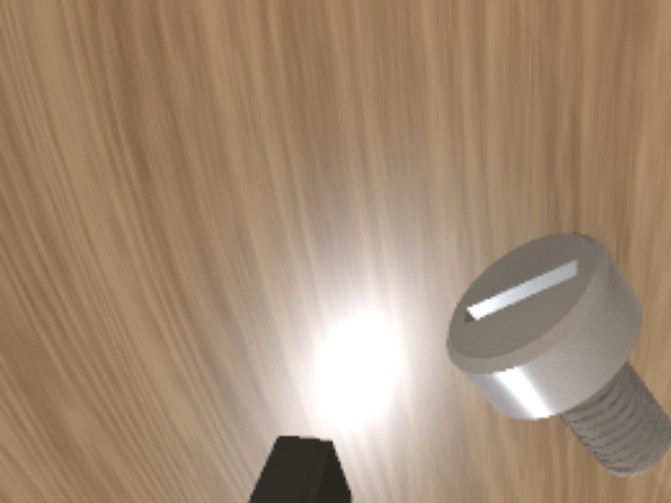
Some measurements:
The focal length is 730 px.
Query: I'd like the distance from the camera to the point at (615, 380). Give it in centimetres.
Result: approx. 13.8 cm
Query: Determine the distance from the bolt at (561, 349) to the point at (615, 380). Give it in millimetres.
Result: approx. 25 mm
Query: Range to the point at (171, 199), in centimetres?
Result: approx. 17.4 cm
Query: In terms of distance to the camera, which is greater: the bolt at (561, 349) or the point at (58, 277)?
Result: the point at (58, 277)
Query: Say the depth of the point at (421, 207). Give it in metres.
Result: approx. 0.156 m
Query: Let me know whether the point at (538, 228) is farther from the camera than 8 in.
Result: nope
